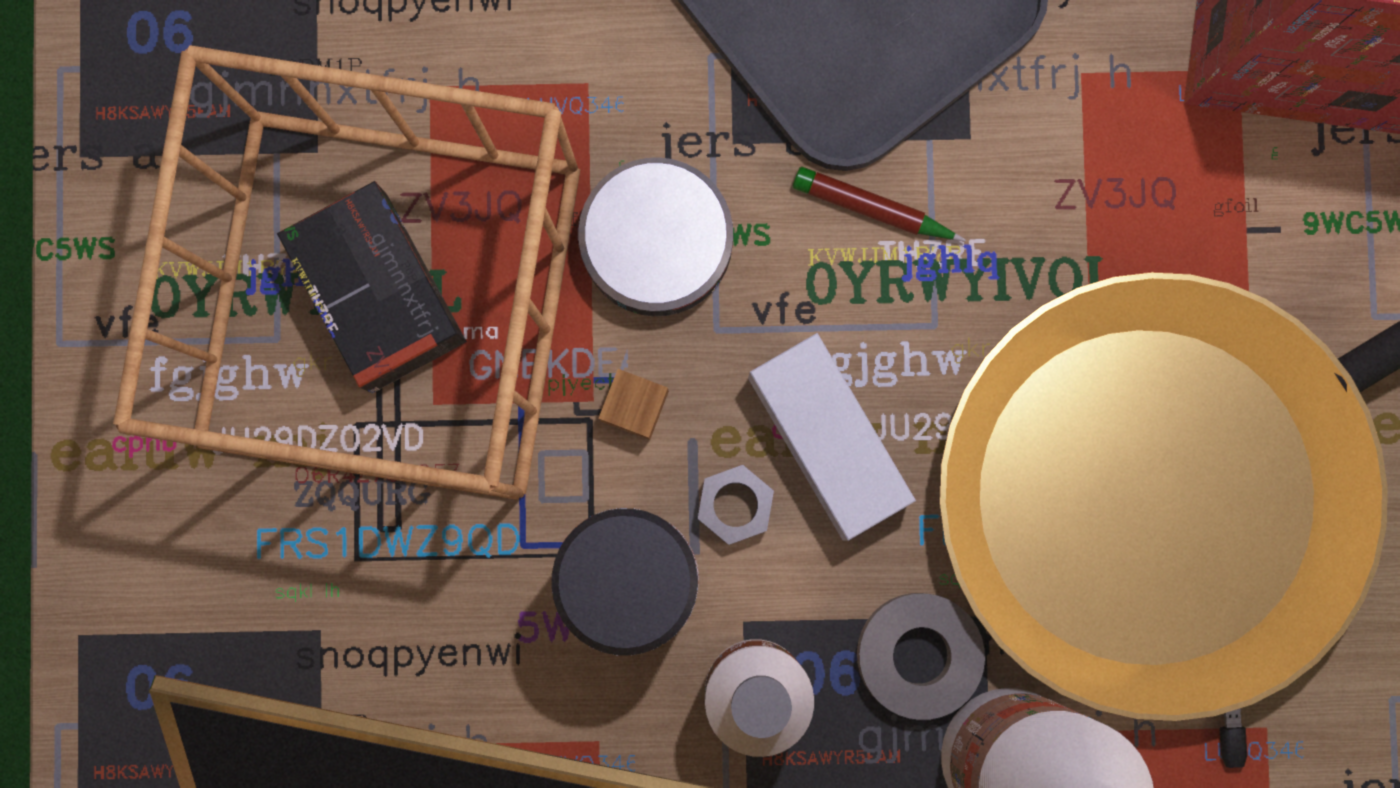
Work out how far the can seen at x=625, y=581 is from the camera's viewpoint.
99.6 cm.

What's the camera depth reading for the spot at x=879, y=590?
110.5 cm.

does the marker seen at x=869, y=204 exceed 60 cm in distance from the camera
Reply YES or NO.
YES.

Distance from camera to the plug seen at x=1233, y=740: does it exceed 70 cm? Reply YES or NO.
YES.

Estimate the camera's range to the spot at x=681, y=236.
108.5 cm.

